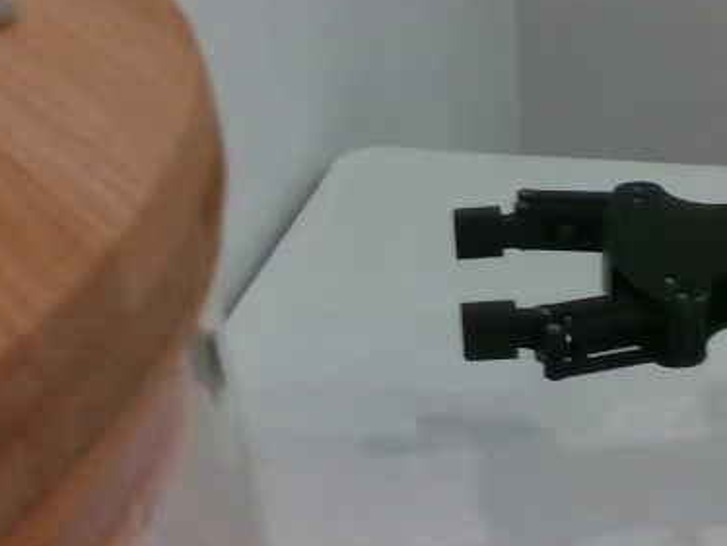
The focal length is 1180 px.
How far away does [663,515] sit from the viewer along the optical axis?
1.549 ft

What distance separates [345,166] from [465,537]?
0.329m

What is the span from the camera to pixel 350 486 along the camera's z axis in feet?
1.656

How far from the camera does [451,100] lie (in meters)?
0.984

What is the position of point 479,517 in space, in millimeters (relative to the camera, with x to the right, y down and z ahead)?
(47, 99, 482)

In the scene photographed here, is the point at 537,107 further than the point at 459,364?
Yes

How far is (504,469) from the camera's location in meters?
0.504

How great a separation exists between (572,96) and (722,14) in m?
0.162

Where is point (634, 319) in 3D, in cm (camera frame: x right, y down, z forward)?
(8.6, 1.5, 37.2)

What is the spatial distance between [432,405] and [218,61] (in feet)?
0.671

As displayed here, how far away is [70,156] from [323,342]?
0.502m

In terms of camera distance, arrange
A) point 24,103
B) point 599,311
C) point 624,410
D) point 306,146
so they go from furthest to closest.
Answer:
point 306,146
point 624,410
point 599,311
point 24,103

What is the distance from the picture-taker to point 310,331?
1.974 feet

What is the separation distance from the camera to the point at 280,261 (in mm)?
662

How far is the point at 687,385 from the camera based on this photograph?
1.761 ft

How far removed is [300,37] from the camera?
2.261 ft

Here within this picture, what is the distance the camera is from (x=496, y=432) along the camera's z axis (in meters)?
0.523

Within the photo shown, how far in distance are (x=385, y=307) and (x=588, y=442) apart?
0.143 m

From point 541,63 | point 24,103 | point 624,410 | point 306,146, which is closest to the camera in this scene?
point 24,103

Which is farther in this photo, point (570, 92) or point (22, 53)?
point (570, 92)

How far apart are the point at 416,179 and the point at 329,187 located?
0.054m

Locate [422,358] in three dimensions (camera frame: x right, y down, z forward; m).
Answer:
(0.029, 0.042, 0.573)

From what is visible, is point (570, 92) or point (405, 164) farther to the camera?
point (570, 92)
